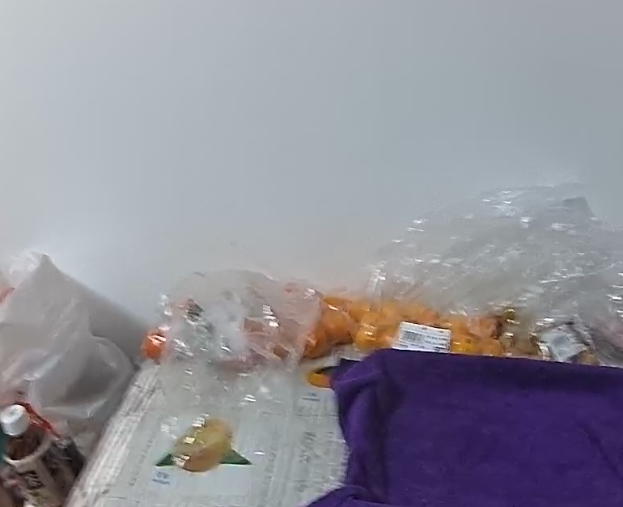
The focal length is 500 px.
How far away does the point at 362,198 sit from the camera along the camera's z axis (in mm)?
612

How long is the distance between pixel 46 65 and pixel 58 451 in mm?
506

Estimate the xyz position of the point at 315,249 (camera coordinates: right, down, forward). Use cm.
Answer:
(0.5, -0.6, 64.1)

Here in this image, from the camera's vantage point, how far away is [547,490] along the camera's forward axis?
1.106ft

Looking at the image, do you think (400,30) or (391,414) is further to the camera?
(400,30)

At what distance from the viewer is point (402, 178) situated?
0.598 meters

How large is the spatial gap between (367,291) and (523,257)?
0.623 feet

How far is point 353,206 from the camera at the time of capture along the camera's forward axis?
61.8 cm

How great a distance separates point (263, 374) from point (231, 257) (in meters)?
0.208

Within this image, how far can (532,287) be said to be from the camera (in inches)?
21.36

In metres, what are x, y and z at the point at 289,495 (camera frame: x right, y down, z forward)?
(-0.023, 0.190, 0.366)

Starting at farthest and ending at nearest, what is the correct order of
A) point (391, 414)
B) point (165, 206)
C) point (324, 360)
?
point (165, 206) → point (324, 360) → point (391, 414)

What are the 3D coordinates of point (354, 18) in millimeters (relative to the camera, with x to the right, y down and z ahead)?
(36, -282, 545)

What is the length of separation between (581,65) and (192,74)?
467 millimetres

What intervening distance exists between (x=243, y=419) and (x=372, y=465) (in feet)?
0.498

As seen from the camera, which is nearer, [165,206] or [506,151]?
[506,151]

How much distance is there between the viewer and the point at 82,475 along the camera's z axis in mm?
402

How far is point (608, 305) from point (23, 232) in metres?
0.822

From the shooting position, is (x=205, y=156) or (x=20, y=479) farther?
(x=205, y=156)

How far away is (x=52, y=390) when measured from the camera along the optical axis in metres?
0.548

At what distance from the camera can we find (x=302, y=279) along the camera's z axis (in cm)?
65.4

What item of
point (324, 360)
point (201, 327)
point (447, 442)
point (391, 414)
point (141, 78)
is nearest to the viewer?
point (447, 442)

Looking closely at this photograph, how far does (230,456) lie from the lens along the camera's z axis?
414 millimetres
